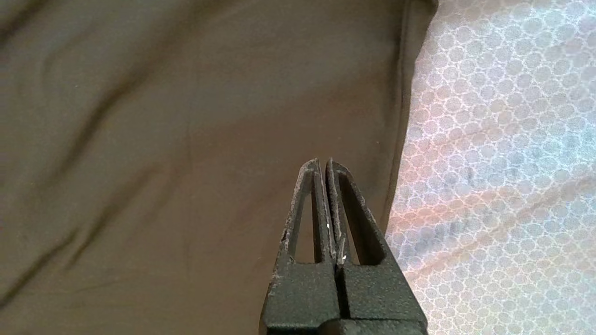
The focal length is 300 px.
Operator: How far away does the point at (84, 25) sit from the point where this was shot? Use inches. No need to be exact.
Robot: About 6 in.
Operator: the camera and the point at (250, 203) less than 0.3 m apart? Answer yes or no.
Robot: Yes.
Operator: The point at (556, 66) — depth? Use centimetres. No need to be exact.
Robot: About 14 cm.
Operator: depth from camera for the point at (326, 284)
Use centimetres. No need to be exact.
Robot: About 7 cm.
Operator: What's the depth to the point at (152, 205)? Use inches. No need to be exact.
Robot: About 7 in.
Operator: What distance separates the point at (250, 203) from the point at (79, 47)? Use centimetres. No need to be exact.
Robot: About 12 cm.
